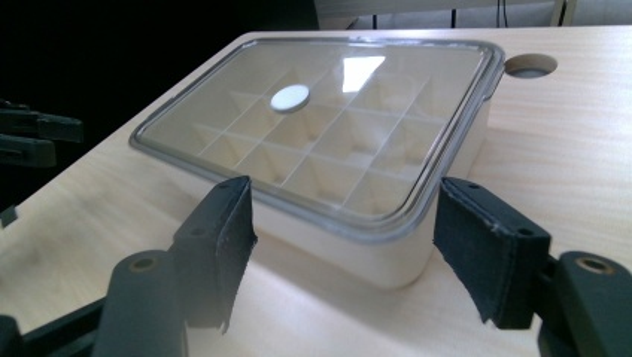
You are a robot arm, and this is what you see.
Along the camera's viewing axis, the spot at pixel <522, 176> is 25.5 centimetres out.
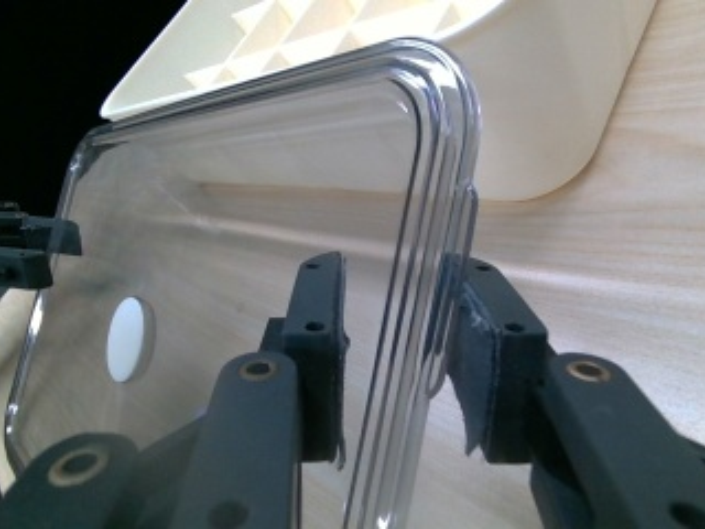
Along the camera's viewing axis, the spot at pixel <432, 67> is 9.8 centimetres out.
